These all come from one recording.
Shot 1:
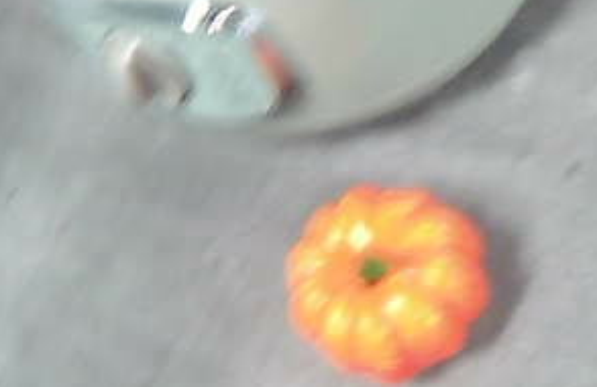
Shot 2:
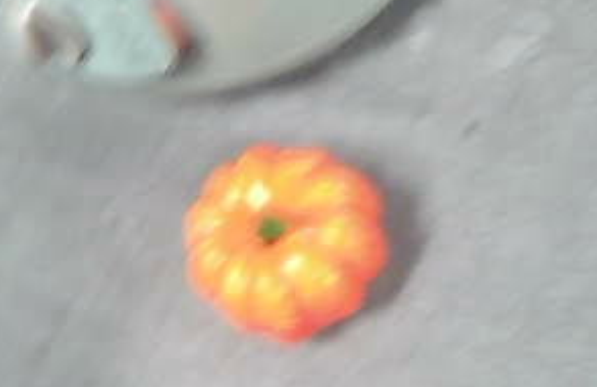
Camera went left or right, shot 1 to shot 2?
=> right
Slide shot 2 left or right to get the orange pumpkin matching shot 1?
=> right
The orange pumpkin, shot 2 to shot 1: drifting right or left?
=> right
